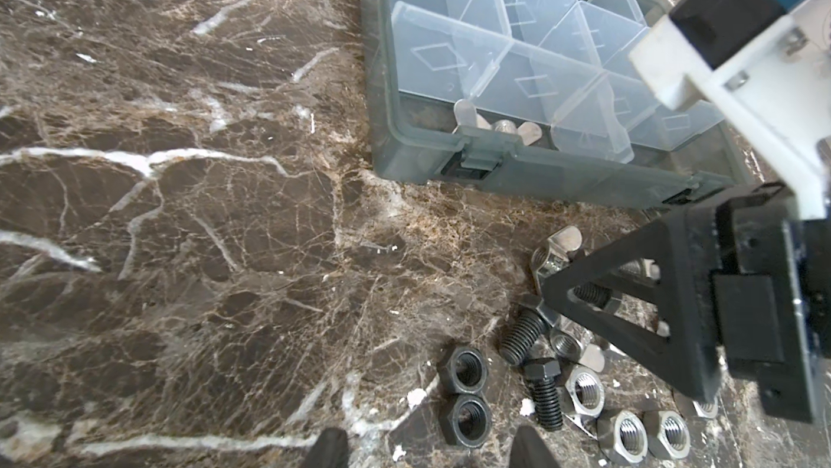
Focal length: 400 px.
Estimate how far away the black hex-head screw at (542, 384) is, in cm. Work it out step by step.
Actual size ~ 3.3 cm
Endpoints: (541, 359), (545, 429)
Size in pixels = sqrt((545 - 541)**2 + (429 - 359)**2) = 70 px
Depth = focal length * actual size / size in pixels = 400 * 3.3 / 70 = 18.9 cm
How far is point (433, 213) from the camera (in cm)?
23.2
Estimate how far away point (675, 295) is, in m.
0.15
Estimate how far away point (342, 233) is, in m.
0.20
